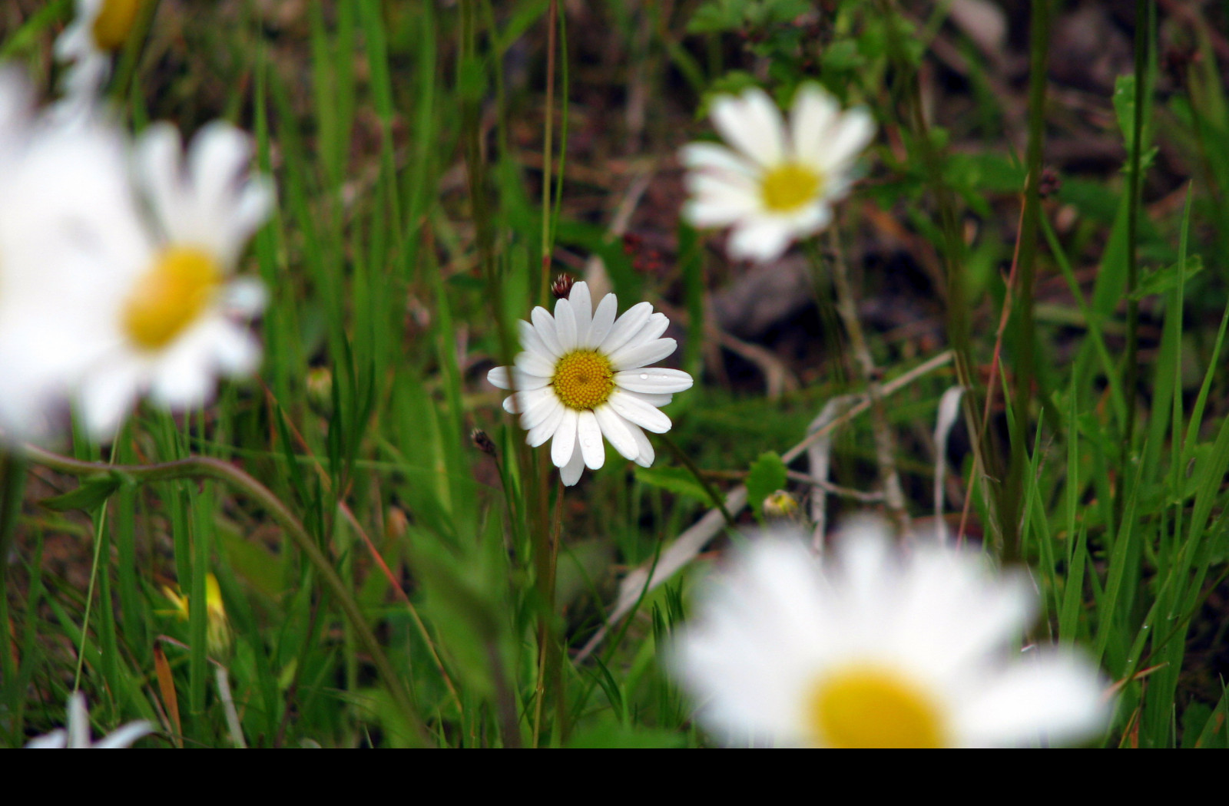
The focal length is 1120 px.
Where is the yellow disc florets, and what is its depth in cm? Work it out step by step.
Pixel: (874, 710)
Edges: (809, 701), (943, 721)
Size in pixels = sqrt((943 - 809)^2 + (721 - 701)^2) = 135 px
True size ≈ 1.5 cm
Depth = focal length * true size / size in pixels = 1120 * 1.5 / 135 = 12.4 cm
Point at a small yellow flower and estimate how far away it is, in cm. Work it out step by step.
Pixel: (212, 615)
Edges: (169, 585), (230, 642)
Size in pixels = sqrt((230 - 169)^2 + (642 - 585)^2) = 83 px
True size ≈ 1.8 cm
Depth = focal length * true size / size in pixels = 1120 * 1.8 / 83 = 24.3 cm
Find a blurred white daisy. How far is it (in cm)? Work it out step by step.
Pixel: (876, 652)
Edges: (681, 630), (1101, 682)
Size in pixels = sqrt((1101 - 681)^2 + (682 - 630)^2) = 423 px
True size ≈ 4.7 cm
Depth = focal length * true size / size in pixels = 1120 * 4.7 / 423 = 12.4 cm
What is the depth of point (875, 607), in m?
0.13
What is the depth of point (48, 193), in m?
0.12
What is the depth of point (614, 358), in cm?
20.5
